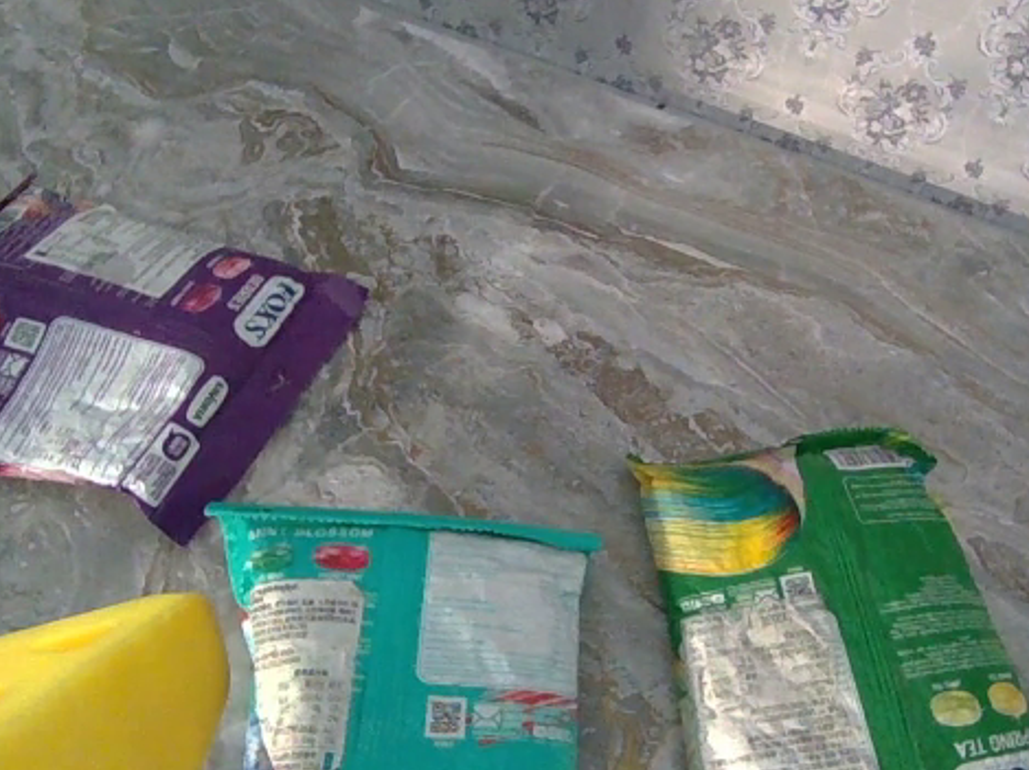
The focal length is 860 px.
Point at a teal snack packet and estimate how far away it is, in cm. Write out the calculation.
Position in the image: (409, 639)
Edges: (253, 667), (575, 667)
Size in the image = 575 - 253 = 322 px
True size ≈ 10.1 cm
Distance = focal length · true size / size in the image = 860 · 10.1 / 322 = 27.0 cm
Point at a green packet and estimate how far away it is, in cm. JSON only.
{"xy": [852, 700], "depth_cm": 28.9}
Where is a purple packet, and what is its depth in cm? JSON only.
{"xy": [112, 354], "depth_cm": 33.2}
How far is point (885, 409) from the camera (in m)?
0.41
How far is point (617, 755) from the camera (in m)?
0.29
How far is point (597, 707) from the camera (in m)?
0.30
